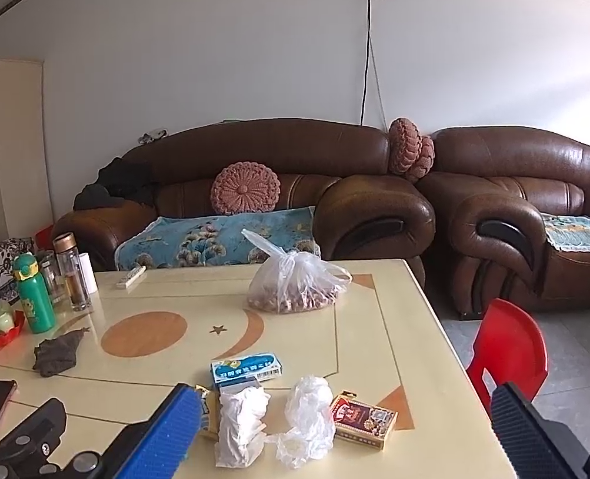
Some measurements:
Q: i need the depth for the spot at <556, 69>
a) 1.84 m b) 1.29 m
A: a)
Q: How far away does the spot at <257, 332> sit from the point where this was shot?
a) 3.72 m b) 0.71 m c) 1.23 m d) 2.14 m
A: b)
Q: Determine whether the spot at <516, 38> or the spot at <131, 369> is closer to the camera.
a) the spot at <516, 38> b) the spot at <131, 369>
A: b)
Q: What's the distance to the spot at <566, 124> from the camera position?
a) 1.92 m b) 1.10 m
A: a)
